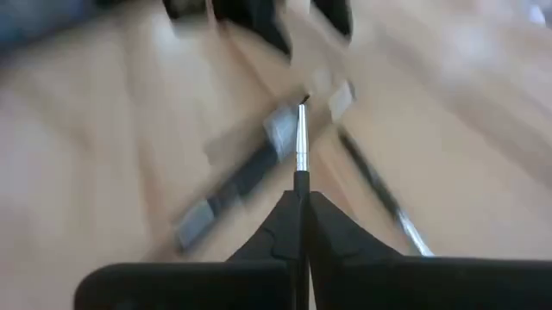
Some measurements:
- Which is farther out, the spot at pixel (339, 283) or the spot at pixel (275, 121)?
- the spot at pixel (275, 121)
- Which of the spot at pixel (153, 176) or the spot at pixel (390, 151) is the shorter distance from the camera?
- the spot at pixel (390, 151)
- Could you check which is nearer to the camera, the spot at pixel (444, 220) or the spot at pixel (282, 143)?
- the spot at pixel (444, 220)
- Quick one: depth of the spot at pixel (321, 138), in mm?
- 239 mm
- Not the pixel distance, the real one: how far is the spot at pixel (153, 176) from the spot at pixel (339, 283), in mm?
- 227 mm
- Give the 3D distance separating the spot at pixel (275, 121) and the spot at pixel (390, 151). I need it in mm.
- 102 mm
